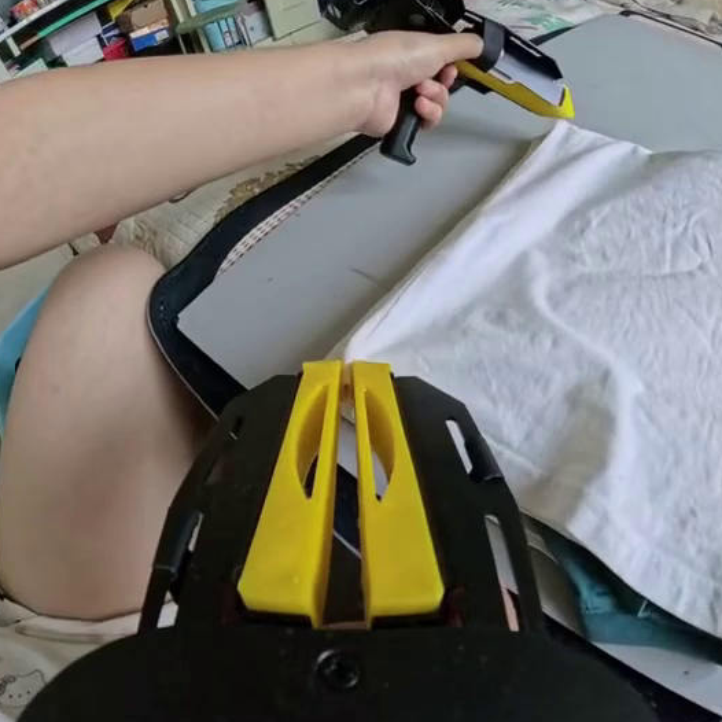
Is pixel x=579, y=332 at less than 0.5m from the camera?
Yes
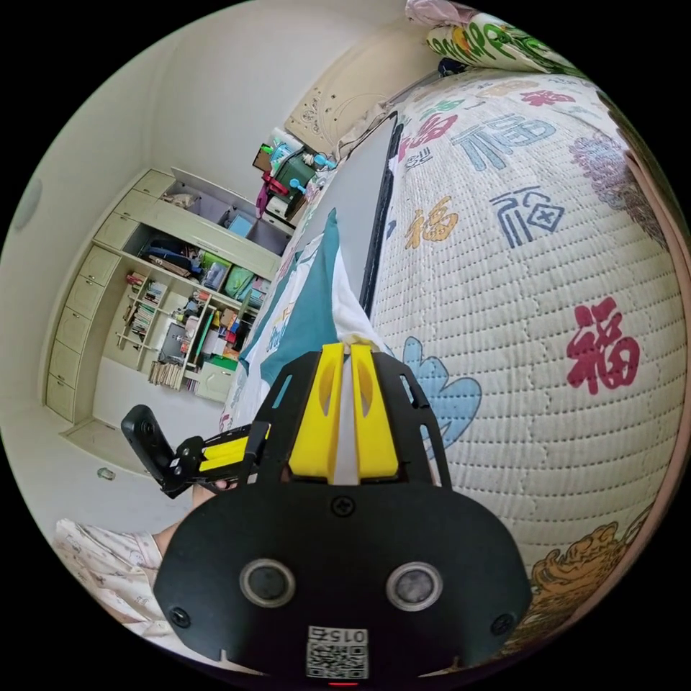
Is pixel x=441, y=233 at less than 0.4m from the camera?
Yes
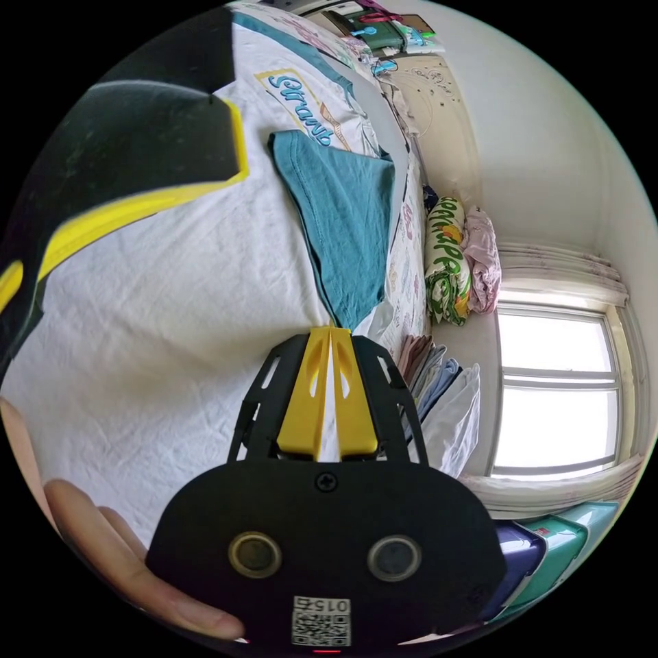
Is pixel x=195, y=276 at less than 0.1m from the camera?
No
